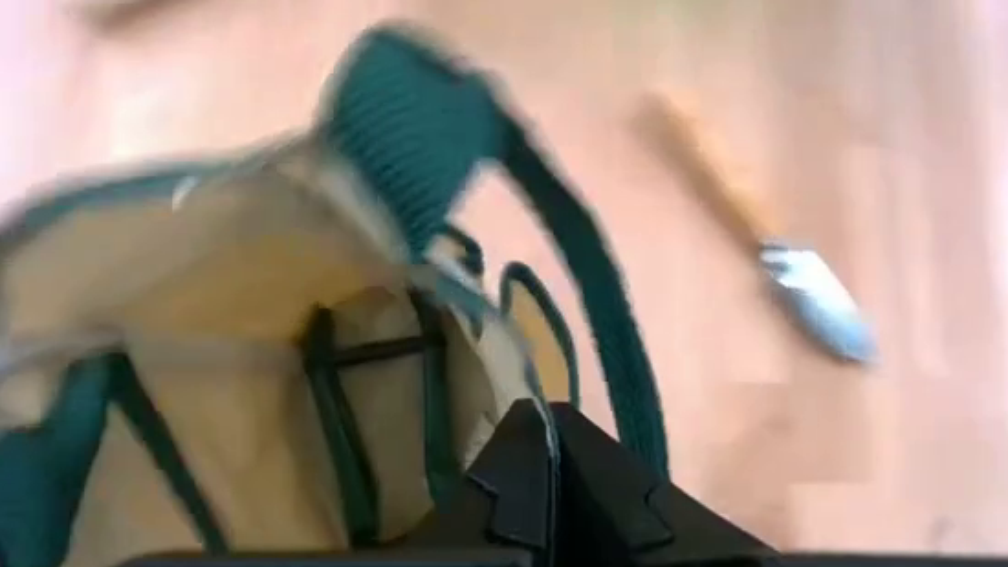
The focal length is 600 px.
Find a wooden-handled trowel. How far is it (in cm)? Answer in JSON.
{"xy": [818, 301], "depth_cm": 30.4}
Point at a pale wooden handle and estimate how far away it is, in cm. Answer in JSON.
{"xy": [701, 153], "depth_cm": 30.7}
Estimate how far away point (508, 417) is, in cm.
9.7
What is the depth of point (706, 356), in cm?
28.9
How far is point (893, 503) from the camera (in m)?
0.29
